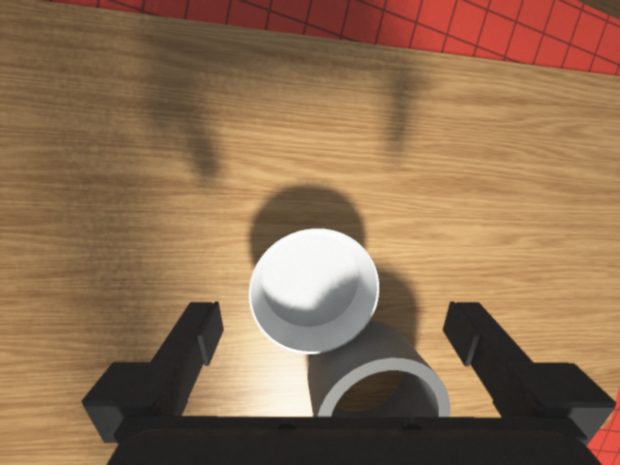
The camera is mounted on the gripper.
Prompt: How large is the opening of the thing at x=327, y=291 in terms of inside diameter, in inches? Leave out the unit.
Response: 3.3

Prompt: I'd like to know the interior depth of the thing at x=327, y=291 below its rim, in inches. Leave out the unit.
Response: 0.9

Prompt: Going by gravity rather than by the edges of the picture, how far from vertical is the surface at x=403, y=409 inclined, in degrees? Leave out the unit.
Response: 0

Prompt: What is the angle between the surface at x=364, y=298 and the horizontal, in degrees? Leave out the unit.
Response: 75

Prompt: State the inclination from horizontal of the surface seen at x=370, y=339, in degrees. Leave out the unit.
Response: 90

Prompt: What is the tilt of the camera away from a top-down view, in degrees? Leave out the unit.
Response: 12

